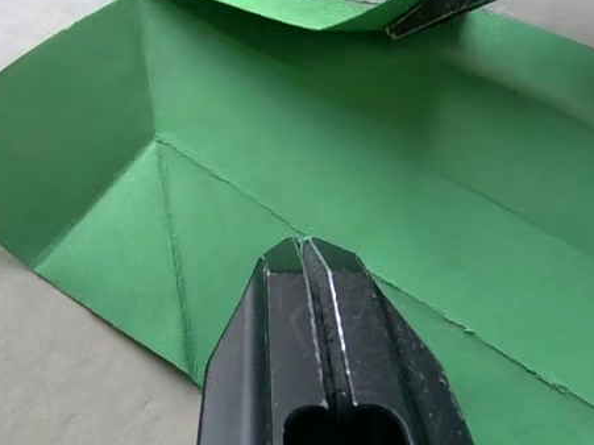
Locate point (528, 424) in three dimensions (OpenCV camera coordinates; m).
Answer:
(0.041, 0.036, 0.094)

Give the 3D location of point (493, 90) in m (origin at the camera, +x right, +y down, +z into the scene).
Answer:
(0.054, -0.037, 0.146)

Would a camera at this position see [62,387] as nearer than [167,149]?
Yes

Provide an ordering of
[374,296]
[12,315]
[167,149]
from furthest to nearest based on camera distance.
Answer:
[167,149]
[12,315]
[374,296]

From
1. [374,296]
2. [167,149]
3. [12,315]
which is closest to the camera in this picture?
[374,296]

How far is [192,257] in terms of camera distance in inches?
3.91

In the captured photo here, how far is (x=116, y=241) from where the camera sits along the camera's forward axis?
0.318 ft

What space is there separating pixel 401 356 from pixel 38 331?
0.065 meters

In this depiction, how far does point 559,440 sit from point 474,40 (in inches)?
4.39

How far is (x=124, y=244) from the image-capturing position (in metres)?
0.097

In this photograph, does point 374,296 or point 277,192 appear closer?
point 374,296

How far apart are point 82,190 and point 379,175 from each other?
0.067 metres

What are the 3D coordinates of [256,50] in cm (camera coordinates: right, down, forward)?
(-1.1, -4.6, 13.8)

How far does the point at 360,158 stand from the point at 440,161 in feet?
0.065

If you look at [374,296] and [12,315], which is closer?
[374,296]

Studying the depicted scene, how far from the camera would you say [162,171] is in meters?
0.110

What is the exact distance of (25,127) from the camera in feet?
0.339

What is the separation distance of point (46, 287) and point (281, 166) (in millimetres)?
56

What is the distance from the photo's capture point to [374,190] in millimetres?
120

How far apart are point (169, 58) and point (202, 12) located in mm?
23

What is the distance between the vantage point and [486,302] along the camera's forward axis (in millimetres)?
106

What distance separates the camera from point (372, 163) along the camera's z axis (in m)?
0.127

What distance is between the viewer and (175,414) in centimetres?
8.8
